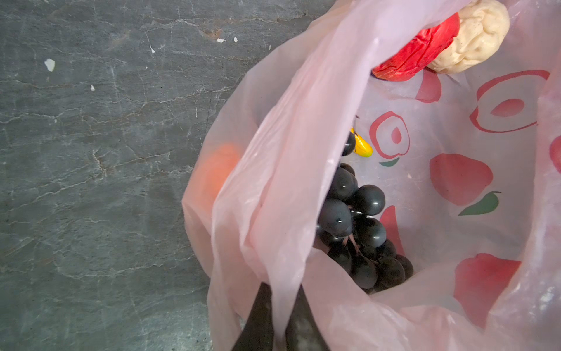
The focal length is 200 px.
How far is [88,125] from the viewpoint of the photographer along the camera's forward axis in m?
0.146

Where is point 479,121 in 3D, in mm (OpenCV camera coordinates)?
(222, -48, 219)

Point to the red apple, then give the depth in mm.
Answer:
(418, 58), 186 mm

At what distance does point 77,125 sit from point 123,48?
0.231 ft

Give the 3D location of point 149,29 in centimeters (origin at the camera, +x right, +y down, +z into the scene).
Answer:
(-11.6, -11.5, 17.4)

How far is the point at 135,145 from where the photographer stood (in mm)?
149

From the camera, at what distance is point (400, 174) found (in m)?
0.205

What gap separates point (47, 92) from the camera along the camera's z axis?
0.477 ft

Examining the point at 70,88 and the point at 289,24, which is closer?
the point at 70,88

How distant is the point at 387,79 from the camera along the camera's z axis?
0.211 m

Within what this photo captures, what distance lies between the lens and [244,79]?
0.180m

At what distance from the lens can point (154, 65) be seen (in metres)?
0.167

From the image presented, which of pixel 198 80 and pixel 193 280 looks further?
pixel 198 80

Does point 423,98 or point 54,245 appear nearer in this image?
point 54,245

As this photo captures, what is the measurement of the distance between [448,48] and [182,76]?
0.259m

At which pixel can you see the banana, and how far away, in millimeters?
[361,147], 190 millimeters

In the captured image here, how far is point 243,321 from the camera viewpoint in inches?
4.20

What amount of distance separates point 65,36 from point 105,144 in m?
0.095

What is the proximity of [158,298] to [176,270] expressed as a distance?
0.058ft
